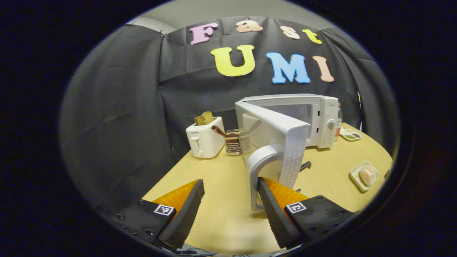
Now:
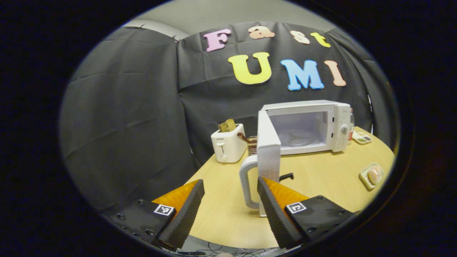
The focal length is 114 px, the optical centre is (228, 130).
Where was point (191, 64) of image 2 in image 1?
[173, 56]
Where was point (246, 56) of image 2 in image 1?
[230, 48]
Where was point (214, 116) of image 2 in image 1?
[193, 109]
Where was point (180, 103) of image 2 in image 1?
[159, 96]
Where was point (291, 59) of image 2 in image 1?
[278, 52]
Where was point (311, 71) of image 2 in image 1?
[298, 65]
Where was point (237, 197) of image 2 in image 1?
[211, 195]
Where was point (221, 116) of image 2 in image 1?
[200, 109]
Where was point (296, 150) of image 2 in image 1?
hidden
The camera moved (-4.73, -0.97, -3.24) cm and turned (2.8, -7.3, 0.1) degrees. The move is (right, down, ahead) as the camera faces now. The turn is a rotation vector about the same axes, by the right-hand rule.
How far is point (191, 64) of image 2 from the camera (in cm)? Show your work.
Match in image 1: (173, 56)
Lens distortion: too large to triangulate
Depth by eye ≈ 86.7 cm
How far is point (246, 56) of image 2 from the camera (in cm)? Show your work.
Match in image 1: (230, 48)
Lens distortion: too large to triangulate
Depth by eye ≈ 78.6 cm
